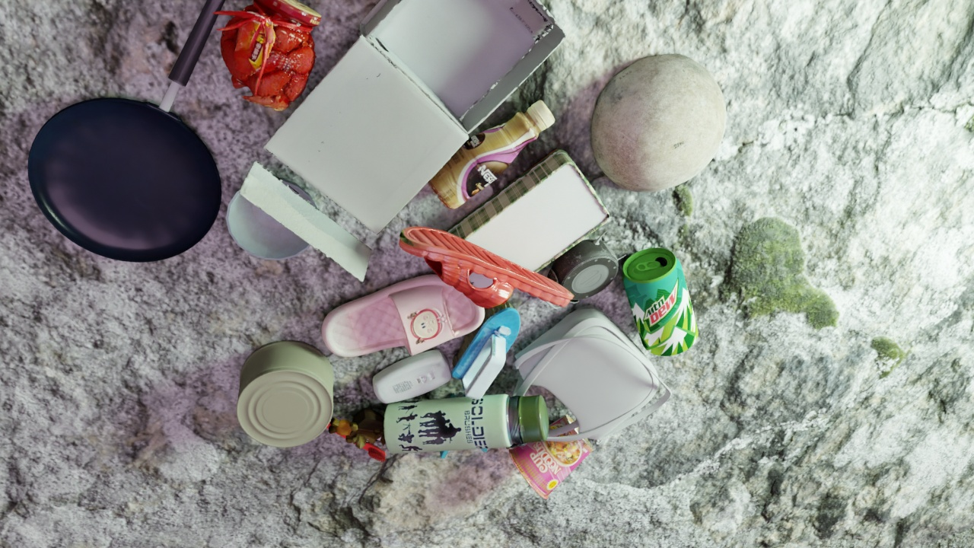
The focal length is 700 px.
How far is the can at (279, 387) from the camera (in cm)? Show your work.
Edge pixels: (285, 340), (285, 447)
Actual size parallel to the image plane ≈ 14.5 cm
Size in pixels = 447 - 340 = 107 px
Distance from the camera = focal length × actual size / size in pixels = 700 × 14.5 / 107 = 94.9 cm
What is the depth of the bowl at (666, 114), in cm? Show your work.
Edge pixels: (658, 54), (658, 190)
Actual size parallel to the image plane ≈ 16.8 cm
Size in pixels = 190 - 54 = 136 px
Distance from the camera = focal length × actual size / size in pixels = 700 × 16.8 / 136 = 86.5 cm
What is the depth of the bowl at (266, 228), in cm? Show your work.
Edge pixels: (228, 205), (314, 204)
Actual size parallel to the image plane ≈ 10.3 cm
Size in pixels = √((314 - 228)² + (205 - 204)²) = 86 px
Distance from the camera = focal length × actual size / size in pixels = 700 × 10.3 / 86 = 83.8 cm
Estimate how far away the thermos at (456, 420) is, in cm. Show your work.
Edge pixels: (383, 427), (548, 418)
Actual size parallel to the image plane ≈ 23.9 cm
Size in pixels = √((548 - 383)² + (427 - 418)²) = 165 px
Distance from the camera = focal length × actual size / size in pixels = 700 × 23.9 / 165 = 101.4 cm
